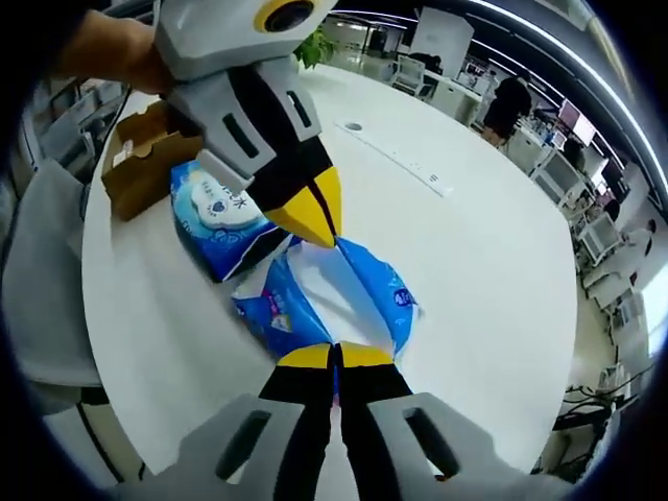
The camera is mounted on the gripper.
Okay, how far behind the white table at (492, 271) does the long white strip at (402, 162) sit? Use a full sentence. Relative to the camera, the long white strip at (402, 162) is deeper than the white table at (492, 271) by 12 centimeters.
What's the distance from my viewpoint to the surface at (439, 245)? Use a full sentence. The camera sees the surface at (439, 245) at a depth of 28 centimeters.
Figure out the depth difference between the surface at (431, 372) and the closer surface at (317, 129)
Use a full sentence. The extra depth of the surface at (431, 372) over the surface at (317, 129) is 6 centimeters.
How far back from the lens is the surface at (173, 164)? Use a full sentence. The surface at (173, 164) appears at a camera distance of 23 centimeters.
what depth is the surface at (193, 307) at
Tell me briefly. The scene depth at the surface at (193, 307) is 18 centimeters.
